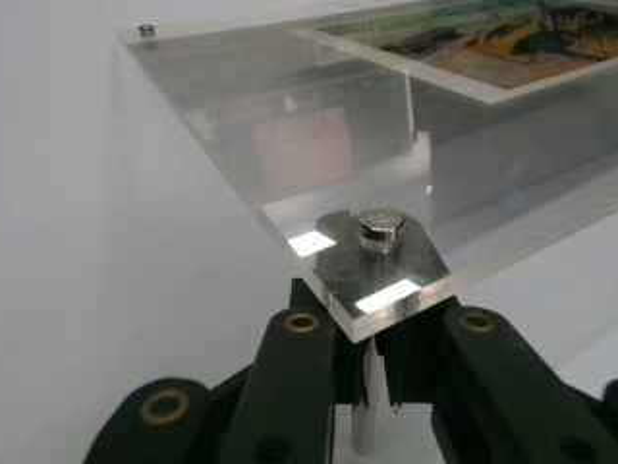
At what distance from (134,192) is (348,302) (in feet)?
0.402

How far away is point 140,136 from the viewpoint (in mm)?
188

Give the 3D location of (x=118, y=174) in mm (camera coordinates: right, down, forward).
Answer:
(-78, -23, 173)

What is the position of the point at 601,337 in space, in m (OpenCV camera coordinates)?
(0.099, 0.036, 0.138)

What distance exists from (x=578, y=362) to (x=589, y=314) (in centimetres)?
2.1

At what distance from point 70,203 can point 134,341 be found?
0.066 m

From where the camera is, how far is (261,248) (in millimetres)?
154

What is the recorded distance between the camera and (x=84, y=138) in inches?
7.30

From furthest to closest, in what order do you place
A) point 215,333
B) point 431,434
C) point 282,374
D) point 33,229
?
point 33,229, point 215,333, point 431,434, point 282,374

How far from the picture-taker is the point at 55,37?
0.776 feet

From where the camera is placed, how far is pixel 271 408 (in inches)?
2.12

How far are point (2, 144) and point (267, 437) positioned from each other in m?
0.191

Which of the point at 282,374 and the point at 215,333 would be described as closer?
the point at 282,374

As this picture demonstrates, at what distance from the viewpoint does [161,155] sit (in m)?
0.182

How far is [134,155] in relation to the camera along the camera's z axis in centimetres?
18.0

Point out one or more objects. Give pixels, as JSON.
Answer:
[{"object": "thin metal post", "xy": [362, 406]}, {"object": "round metal cap", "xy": [381, 227]}]

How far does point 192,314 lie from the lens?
0.136 metres

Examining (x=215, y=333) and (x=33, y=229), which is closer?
(x=215, y=333)
